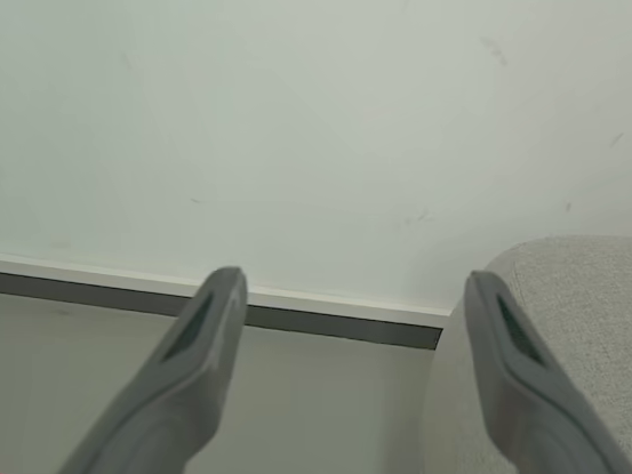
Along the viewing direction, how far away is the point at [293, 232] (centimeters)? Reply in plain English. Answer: It's 76 cm away.
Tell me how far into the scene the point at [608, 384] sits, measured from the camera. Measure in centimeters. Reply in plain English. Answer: Somewhere near 30 cm.
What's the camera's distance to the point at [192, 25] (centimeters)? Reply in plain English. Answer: That's 65 cm.
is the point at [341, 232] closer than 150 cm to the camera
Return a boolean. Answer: True
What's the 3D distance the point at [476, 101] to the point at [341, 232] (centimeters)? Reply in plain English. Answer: Close to 24 cm.
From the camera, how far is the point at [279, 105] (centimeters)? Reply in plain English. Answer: 68 cm.
